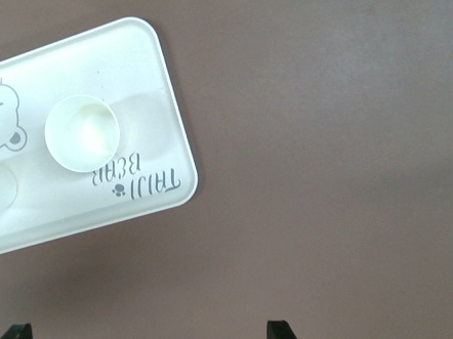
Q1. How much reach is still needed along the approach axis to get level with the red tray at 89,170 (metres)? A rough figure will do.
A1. Not in frame

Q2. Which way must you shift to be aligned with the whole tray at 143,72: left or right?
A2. Left

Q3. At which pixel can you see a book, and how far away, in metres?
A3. Not in view

